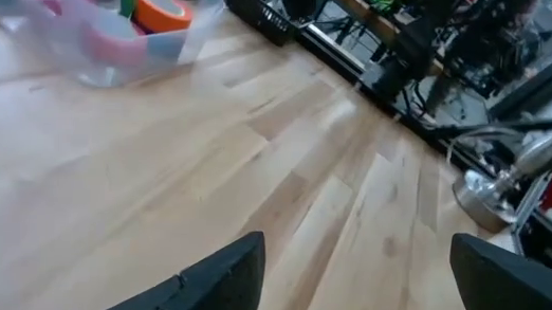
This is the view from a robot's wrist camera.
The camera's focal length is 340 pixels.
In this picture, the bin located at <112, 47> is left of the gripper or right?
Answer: left
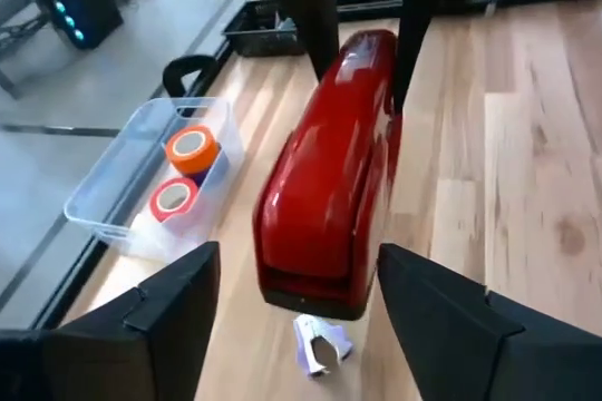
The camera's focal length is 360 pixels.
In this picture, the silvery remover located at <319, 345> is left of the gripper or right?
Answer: right
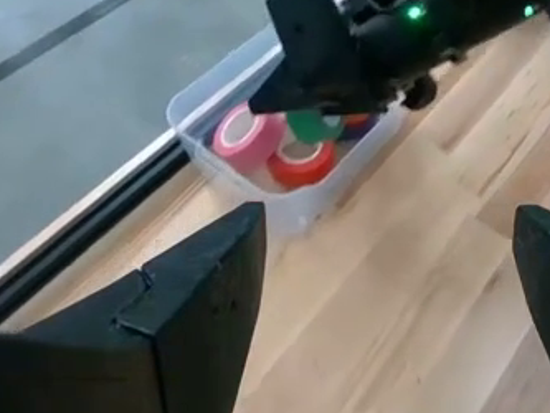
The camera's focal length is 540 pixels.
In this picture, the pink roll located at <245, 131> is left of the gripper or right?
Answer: left
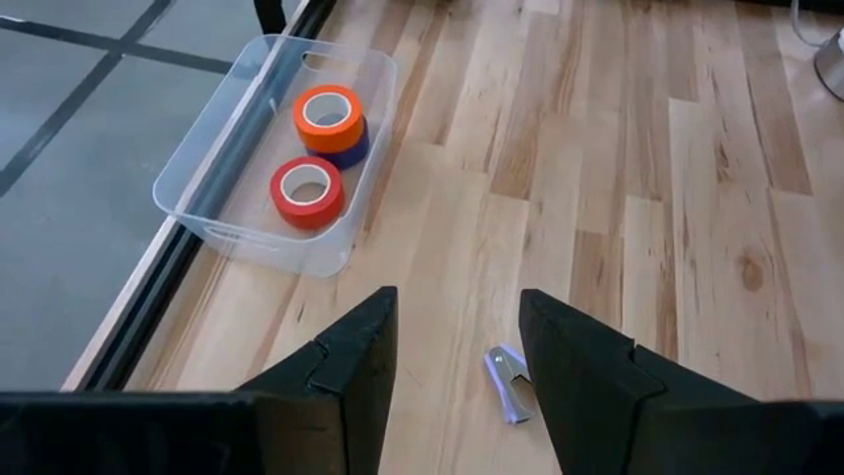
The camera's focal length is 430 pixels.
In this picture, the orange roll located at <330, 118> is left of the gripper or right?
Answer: left
